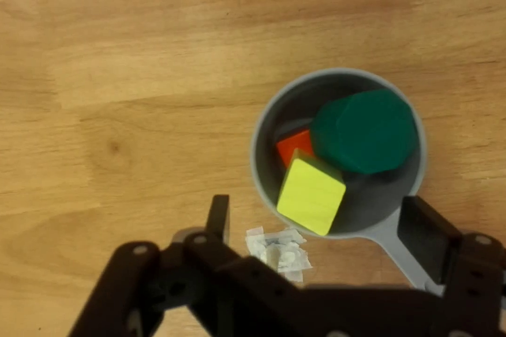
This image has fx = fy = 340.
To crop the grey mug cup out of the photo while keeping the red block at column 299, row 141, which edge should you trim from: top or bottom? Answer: bottom
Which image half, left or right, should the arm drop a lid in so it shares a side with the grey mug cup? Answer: right
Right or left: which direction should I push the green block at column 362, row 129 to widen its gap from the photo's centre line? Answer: right
